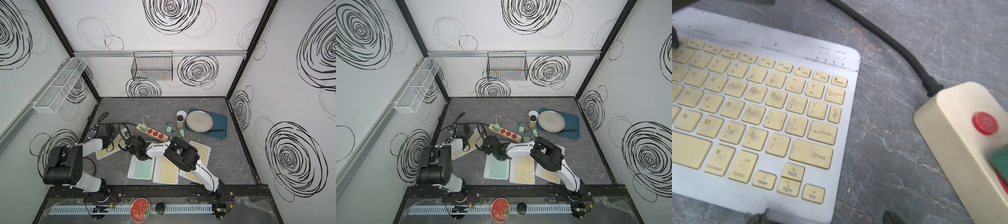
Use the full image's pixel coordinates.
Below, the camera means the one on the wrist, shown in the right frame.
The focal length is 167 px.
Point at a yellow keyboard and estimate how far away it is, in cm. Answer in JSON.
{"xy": [725, 106], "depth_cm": 13.1}
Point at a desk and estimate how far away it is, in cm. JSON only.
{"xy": [888, 145], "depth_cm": 13.0}
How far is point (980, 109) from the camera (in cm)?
11.7
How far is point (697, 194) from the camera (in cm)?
10.5
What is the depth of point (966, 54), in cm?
18.2
